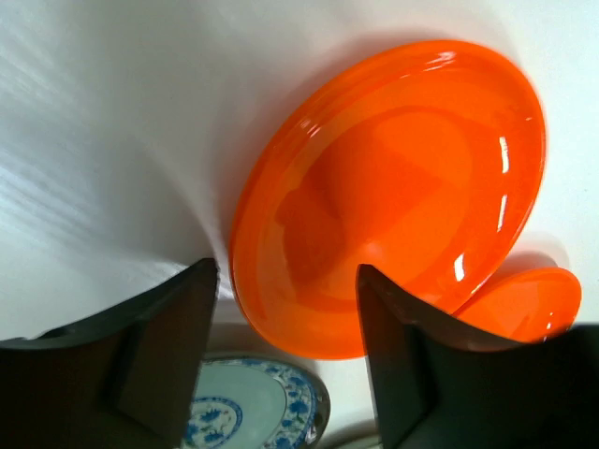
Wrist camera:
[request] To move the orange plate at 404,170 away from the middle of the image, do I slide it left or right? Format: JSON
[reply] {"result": "right"}
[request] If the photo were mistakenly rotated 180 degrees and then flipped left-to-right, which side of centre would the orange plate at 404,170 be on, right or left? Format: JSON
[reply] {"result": "right"}
